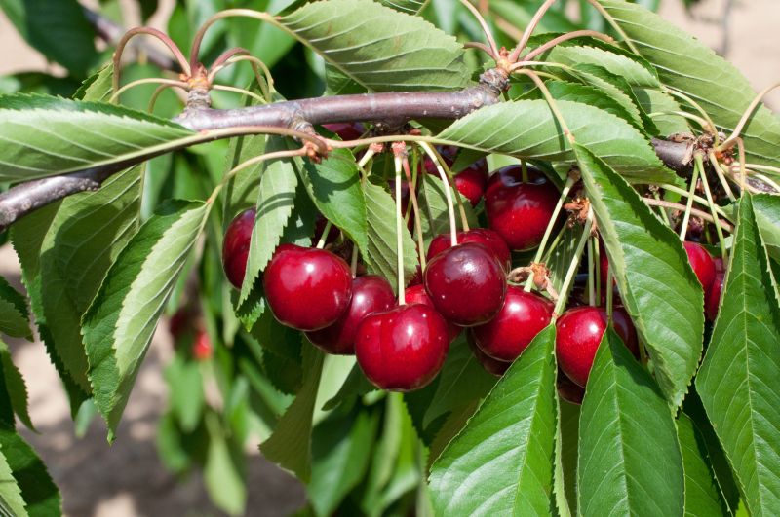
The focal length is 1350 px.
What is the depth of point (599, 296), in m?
0.379
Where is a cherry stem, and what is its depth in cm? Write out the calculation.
Position in the image: (399, 231)
Edge pixels: (397, 153), (401, 303)
Span in pixels = √((401 - 397)² + (303 - 153)²) = 150 px
Actual span ≈ 4.1 cm
Distance = focal length × actual span / span in pixels = 1350 × 4.1 / 150 = 36.9 cm
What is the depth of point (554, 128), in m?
0.357
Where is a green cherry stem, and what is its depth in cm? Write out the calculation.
Position in the image: (549, 229)
Edge pixels: (526, 291), (570, 175)
Span in pixels = √((570 - 526)² + (291 - 175)²) = 124 px
Actual span ≈ 3.5 cm
Distance = focal length × actual span / span in pixels = 1350 × 3.5 / 124 = 38.1 cm
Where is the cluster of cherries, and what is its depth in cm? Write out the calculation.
Position in the image: (441, 293)
Edge pixels: (238, 285), (714, 289)
Span in pixels = √((714 - 238)² + (289 - 285)²) = 476 px
Actual span ≈ 12.8 cm
Distance = focal length × actual span / span in pixels = 1350 × 12.8 / 476 = 36.3 cm
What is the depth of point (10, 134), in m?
0.325
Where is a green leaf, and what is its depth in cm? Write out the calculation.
Position in the image: (649, 276)
Edge pixels: (583, 147), (686, 390)
Span in pixels = √((686 - 583)² + (390 - 147)²) = 264 px
Actual span ≈ 6.6 cm
Distance = focal length × actual span / span in pixels = 1350 × 6.6 / 264 = 33.8 cm
